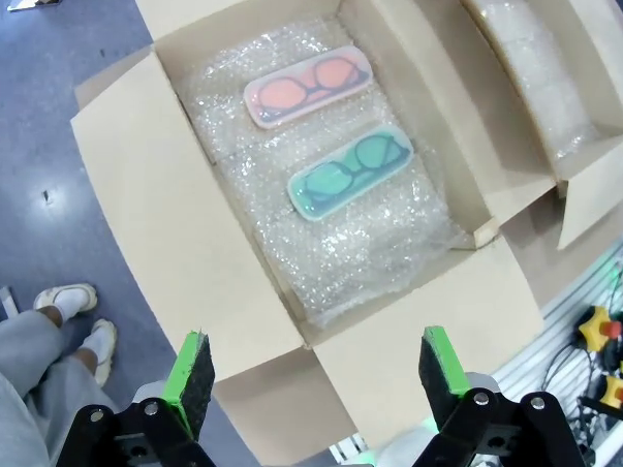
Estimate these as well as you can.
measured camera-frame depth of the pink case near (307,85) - 17.1 inches
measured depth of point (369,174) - 16.9 inches
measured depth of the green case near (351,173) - 16.9 inches
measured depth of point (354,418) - 12.5 inches
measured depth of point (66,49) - 44.2 inches
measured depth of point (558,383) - 26.6 inches
